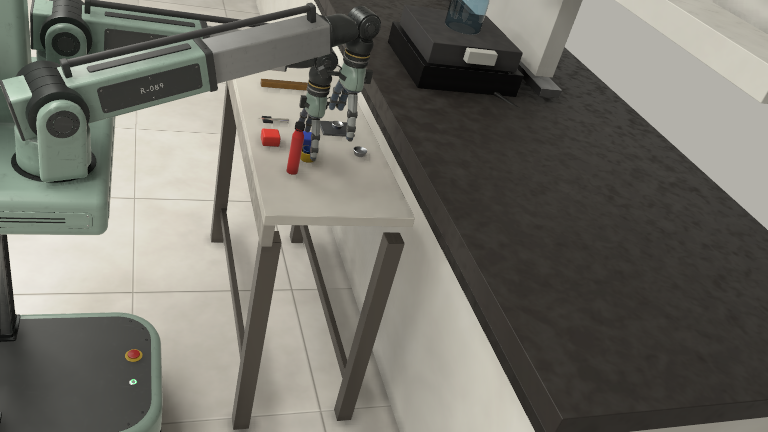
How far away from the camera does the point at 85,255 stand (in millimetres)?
2662

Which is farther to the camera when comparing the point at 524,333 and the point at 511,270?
the point at 511,270

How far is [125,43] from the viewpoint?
1538 millimetres

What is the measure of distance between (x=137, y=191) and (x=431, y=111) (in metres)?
1.585

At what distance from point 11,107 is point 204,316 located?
146.4cm

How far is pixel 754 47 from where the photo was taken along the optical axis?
1.227 m

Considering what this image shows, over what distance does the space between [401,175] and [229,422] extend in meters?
0.979

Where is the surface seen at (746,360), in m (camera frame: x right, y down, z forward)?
(0.758, 0.302, 1.443)

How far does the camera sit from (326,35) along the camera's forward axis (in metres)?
1.466

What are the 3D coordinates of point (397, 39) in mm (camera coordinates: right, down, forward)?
(47, -609, 2381)

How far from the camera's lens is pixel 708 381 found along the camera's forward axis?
1.362m

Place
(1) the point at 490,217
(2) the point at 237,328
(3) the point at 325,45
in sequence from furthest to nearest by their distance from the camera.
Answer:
1. (2) the point at 237,328
2. (1) the point at 490,217
3. (3) the point at 325,45

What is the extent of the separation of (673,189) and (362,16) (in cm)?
109.3

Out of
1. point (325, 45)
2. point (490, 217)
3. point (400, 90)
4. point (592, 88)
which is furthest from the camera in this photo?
point (592, 88)

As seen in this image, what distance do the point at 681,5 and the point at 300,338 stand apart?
1.729 metres

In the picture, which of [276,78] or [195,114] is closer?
[276,78]

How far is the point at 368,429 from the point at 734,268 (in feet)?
4.041

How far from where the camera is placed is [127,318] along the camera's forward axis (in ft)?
6.923

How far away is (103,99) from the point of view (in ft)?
4.168

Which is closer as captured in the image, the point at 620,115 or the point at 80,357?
the point at 80,357

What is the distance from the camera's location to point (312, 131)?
5.966ft

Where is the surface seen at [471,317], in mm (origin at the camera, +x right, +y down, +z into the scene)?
(234, 271, 1845)

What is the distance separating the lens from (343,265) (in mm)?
2961
